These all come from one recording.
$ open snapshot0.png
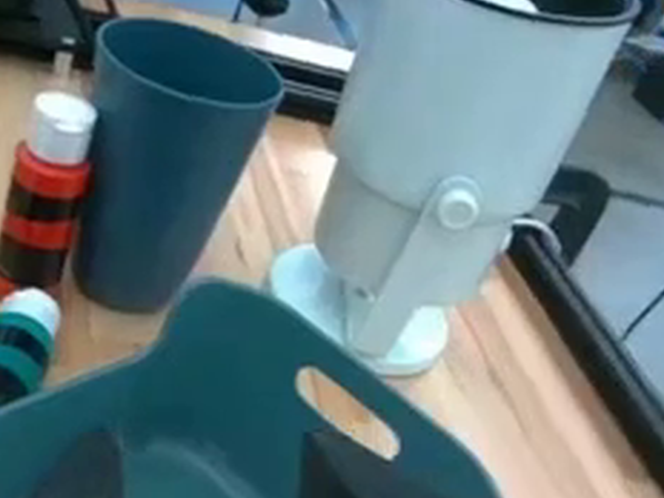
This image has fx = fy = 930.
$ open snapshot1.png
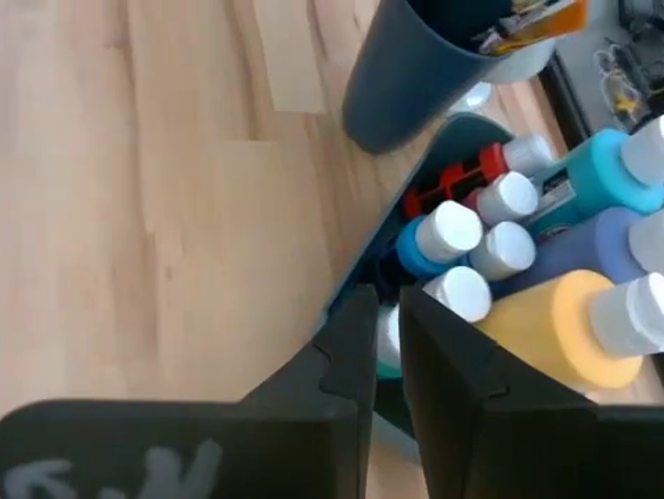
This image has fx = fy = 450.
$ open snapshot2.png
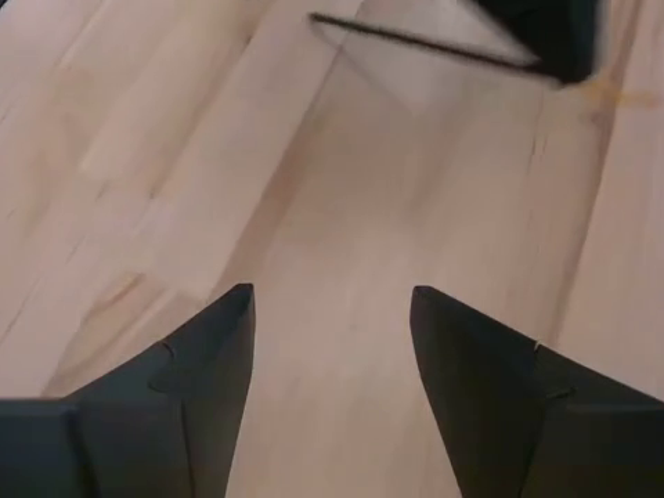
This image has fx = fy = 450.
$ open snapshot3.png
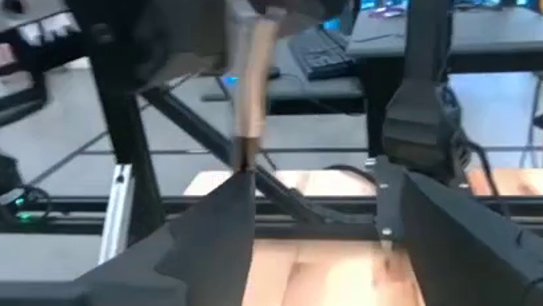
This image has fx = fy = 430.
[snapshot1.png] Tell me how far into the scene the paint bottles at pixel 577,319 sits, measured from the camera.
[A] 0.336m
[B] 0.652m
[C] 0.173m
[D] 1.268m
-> C
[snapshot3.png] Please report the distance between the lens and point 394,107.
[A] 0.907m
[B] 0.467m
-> B
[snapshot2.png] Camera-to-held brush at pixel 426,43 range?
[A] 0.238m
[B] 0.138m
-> A
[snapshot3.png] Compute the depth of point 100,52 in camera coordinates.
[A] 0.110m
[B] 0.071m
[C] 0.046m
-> A
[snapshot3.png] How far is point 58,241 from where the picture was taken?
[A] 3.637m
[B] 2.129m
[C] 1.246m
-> B
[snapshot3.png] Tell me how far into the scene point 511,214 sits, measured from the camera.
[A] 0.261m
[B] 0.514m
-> B
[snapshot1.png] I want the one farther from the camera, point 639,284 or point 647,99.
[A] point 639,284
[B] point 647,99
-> B
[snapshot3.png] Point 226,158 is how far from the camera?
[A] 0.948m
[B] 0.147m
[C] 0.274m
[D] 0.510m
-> D
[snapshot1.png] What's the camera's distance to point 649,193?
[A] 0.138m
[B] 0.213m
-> B
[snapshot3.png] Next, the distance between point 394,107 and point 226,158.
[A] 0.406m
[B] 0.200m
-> B
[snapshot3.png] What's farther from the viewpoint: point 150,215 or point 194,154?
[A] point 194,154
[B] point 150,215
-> A
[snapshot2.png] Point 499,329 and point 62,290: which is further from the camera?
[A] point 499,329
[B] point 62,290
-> B
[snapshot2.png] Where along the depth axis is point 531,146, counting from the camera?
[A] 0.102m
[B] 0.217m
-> B
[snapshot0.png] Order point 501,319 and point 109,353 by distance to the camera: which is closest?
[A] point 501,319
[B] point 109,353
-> B
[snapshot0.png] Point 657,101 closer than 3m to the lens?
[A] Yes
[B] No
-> B
